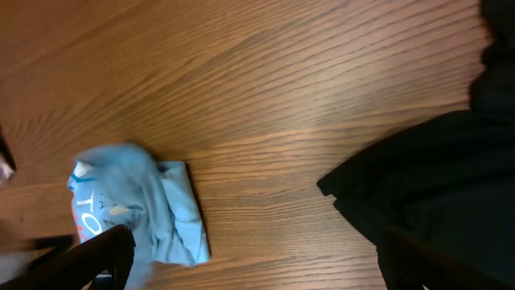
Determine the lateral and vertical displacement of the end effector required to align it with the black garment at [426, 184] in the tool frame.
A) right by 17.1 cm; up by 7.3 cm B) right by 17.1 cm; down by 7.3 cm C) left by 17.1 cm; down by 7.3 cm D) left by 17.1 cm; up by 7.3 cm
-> B
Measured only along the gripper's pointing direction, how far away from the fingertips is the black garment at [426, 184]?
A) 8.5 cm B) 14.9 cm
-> B
